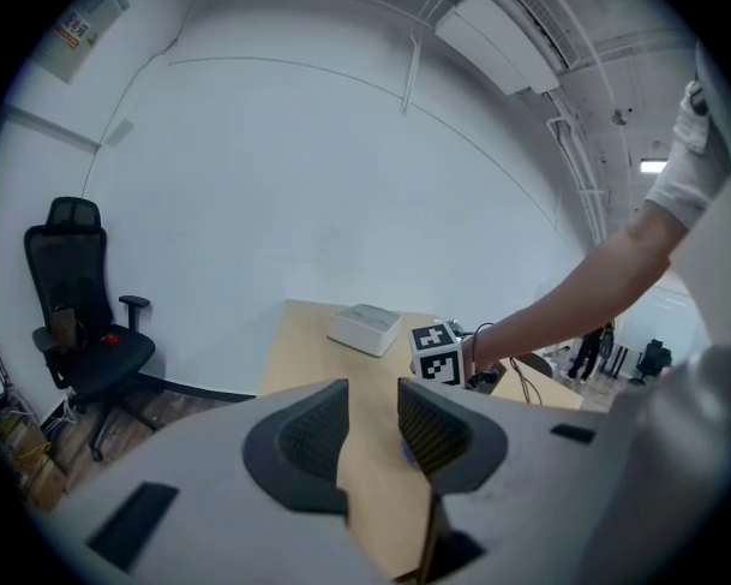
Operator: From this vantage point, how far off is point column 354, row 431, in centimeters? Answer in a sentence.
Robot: Point column 354, row 431 has a depth from the camera of 27.3 cm.
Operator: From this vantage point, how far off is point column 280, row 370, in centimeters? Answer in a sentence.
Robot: Point column 280, row 370 has a depth from the camera of 38.7 cm.
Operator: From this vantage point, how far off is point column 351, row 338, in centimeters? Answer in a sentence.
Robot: Point column 351, row 338 has a depth from the camera of 56.4 cm.
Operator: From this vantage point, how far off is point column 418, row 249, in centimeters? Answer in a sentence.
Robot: Point column 418, row 249 has a depth from the camera of 107.1 cm.
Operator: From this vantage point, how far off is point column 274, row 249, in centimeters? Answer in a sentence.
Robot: Point column 274, row 249 has a depth from the camera of 82.8 cm.
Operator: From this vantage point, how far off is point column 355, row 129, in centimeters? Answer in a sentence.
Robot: Point column 355, row 129 has a depth from the camera of 78.6 cm.
